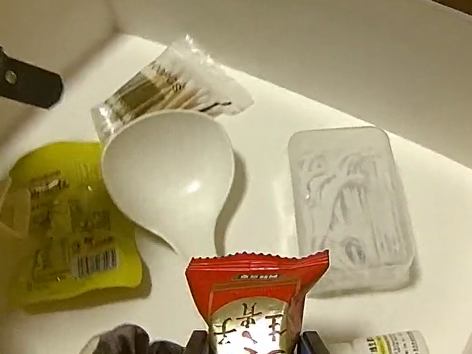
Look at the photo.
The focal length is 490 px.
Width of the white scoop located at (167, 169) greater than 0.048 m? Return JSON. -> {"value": true}
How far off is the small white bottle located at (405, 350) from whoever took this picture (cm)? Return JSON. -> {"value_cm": 19.5}
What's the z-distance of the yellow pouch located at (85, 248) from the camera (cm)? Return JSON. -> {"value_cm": 25.5}
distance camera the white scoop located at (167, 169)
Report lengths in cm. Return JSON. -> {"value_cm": 26.8}
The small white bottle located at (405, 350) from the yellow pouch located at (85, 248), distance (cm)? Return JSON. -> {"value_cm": 17.1}
